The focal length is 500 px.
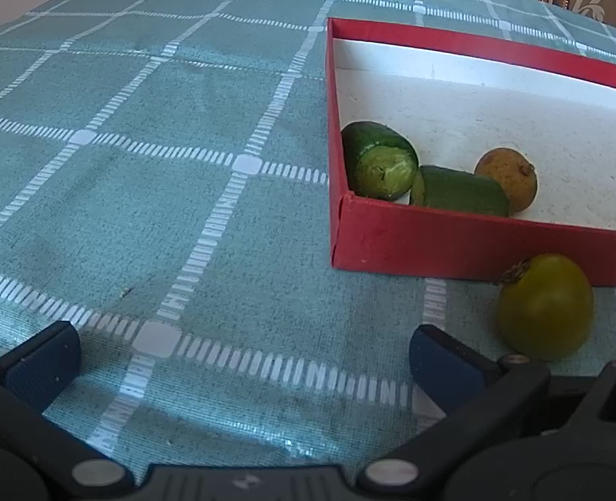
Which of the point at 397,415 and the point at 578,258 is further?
the point at 578,258

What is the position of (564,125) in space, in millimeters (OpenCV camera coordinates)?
(168, -76, 286)

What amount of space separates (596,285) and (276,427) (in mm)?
145

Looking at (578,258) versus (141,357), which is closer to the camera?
(141,357)

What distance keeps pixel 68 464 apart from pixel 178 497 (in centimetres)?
1.8

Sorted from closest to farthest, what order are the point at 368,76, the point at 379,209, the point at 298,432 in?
the point at 298,432, the point at 379,209, the point at 368,76

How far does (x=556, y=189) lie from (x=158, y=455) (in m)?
0.219

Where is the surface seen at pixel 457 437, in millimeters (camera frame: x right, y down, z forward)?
(24, 30, 74)

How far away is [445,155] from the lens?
244mm

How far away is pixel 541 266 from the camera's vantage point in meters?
0.152

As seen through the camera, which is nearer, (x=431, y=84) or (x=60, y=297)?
(x=60, y=297)

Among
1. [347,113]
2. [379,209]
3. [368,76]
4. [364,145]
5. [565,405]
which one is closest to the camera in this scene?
[565,405]

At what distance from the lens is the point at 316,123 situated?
10.31 inches

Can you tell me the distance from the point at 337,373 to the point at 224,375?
0.035 metres

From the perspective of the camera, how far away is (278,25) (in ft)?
1.233

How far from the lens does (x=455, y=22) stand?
432 millimetres

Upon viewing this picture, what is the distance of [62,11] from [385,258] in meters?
0.409

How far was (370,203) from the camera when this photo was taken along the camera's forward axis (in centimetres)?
15.8

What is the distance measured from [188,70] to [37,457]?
0.923 feet

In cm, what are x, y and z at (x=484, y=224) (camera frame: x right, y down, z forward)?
(5.9, -0.8, 15.9)

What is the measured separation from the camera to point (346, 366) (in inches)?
6.09

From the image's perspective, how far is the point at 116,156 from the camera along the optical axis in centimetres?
22.6

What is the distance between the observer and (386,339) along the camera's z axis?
165mm
